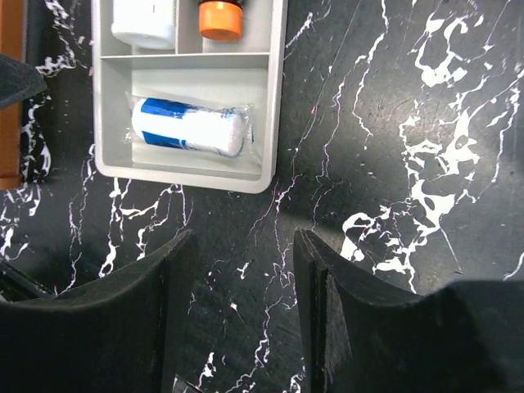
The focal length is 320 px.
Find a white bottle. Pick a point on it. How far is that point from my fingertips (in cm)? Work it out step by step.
Where the fingertips would meet: pixel (245, 235), depth: about 14.9 cm
White bottle: pixel (142, 22), depth: about 21.0 cm
Ahead = object depth - fingertip depth = 21.0 - 14.9 = 6.1 cm
Right of the fingertips: about -7.1 cm
Down from the fingertips: about -13.4 cm
Distance = sqrt(ahead^2 + right^2 + down^2) = sqrt(6.1^2 + (-7.1)^2 + (-13.4)^2) = 16.3 cm
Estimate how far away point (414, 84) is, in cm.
20.5
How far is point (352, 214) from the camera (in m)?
0.229
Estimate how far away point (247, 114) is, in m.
0.239
